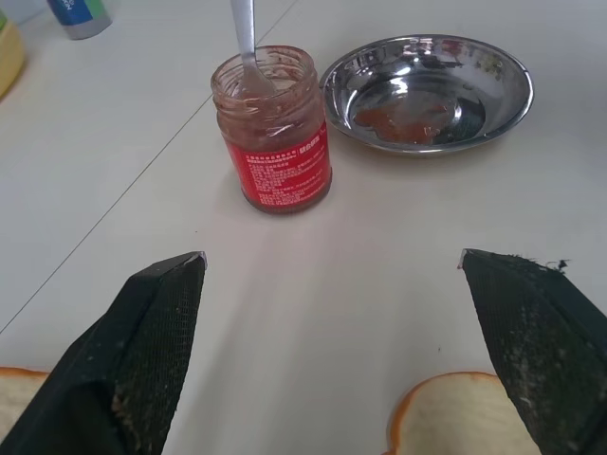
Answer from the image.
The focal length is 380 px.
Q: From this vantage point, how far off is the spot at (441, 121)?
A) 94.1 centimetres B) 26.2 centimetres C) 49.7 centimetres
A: B
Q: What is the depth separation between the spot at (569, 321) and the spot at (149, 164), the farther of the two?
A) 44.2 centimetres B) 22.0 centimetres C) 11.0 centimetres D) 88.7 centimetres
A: B
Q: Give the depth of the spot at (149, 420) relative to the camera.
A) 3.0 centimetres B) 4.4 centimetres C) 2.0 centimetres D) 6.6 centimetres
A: D
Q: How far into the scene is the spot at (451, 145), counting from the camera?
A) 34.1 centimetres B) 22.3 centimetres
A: B
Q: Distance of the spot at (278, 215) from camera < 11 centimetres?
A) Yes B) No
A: B
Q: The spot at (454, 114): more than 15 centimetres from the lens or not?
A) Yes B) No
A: A
